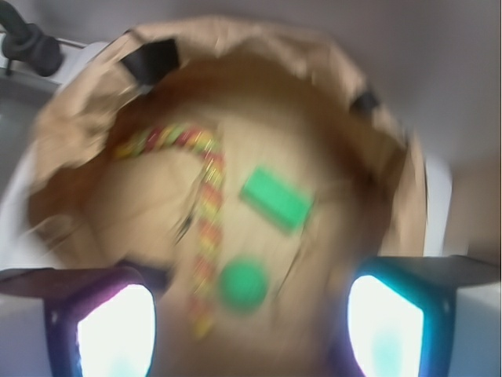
Prompt: Can I get the width of the block located at (274, 199)? Reply in plain English.
Response: Width-wise, the block located at (274, 199) comes in at 3.6 cm.

Prompt: Need depth of the ball located at (241, 286) from the camera. Reply in plain English.
Response: The distance between the lens and the ball located at (241, 286) is 21.9 cm.

Prompt: Does the ball located at (241, 286) measure wider than 3 cm across?
Response: yes

Prompt: Tell me how long the block located at (274, 199) is, end to end. Reply in plain English.
Response: The estimated length of the block located at (274, 199) is 6.3 cm.

Prompt: the depth at the block located at (274, 199)? Reply in plain English.
Response: The depth of the block located at (274, 199) is 23.3 cm.

